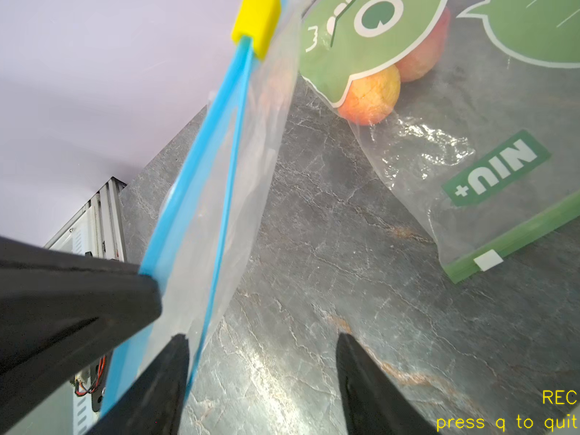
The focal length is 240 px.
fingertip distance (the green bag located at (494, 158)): 10.3 inches
